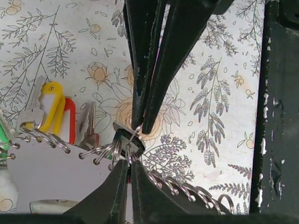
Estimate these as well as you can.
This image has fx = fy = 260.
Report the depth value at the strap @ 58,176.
156 millimetres
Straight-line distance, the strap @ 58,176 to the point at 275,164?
185 millimetres
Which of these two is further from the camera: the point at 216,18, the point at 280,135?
The point at 216,18
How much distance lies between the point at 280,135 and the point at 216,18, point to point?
136 millimetres
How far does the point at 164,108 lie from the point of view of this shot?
235 millimetres
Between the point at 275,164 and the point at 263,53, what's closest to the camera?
The point at 275,164
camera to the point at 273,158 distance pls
238 millimetres
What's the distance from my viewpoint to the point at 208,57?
266 millimetres
